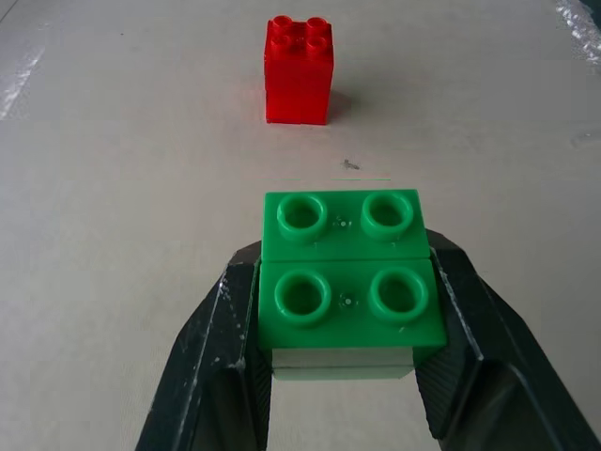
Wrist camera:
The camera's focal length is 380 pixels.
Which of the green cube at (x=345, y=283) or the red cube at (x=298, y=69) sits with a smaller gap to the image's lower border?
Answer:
the green cube
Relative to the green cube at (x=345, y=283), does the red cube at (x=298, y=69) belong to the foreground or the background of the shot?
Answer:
the background
